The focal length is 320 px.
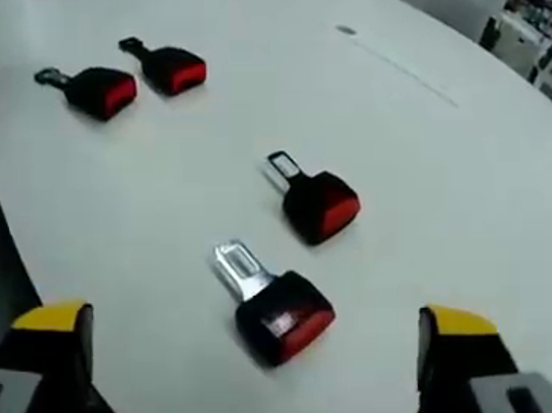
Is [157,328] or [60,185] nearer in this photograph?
[157,328]

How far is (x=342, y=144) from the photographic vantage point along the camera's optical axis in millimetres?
334

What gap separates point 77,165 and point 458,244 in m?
0.368

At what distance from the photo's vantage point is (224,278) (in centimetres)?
22.0

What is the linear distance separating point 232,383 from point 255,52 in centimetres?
40.4

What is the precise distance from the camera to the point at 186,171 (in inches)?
10.50

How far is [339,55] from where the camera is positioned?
0.467 m

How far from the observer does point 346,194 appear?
0.248 m

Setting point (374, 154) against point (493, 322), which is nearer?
point (493, 322)

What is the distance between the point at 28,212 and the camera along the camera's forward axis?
0.669 ft

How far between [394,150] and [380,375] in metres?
0.244

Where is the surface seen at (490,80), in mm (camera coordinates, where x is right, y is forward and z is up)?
(545, 627, 289)

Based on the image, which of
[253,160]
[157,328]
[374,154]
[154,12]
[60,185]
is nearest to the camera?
[157,328]

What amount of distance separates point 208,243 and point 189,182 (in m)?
0.059

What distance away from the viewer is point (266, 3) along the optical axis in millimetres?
560

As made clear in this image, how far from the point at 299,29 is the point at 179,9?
0.716ft

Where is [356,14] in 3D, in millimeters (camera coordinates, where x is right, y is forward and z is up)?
(199, 637, 436)

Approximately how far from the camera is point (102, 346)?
0.170m

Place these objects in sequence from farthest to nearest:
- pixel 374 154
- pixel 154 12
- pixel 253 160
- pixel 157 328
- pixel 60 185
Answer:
1. pixel 154 12
2. pixel 374 154
3. pixel 253 160
4. pixel 60 185
5. pixel 157 328

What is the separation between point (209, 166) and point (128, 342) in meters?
0.162

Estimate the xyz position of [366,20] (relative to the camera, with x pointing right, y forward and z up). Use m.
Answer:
(0.218, 0.623, 0.411)

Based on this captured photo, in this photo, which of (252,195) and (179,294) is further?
(252,195)

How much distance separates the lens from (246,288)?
0.704 ft
